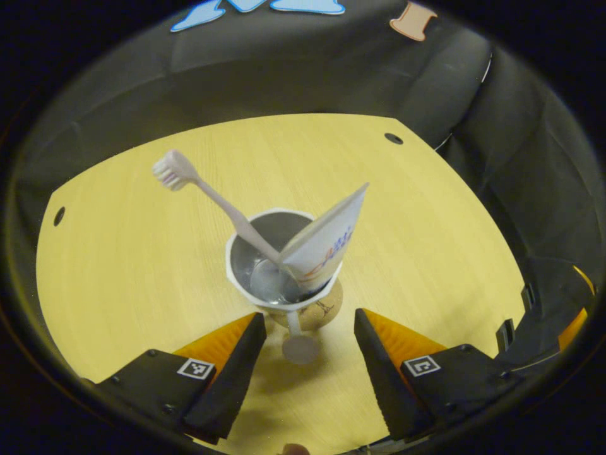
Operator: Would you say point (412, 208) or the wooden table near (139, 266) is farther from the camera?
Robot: point (412, 208)
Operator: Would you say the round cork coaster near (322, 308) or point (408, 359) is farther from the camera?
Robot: the round cork coaster near (322, 308)
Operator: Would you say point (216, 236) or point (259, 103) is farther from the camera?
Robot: point (259, 103)
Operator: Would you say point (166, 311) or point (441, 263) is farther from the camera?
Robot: point (441, 263)
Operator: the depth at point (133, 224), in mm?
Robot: around 266 mm
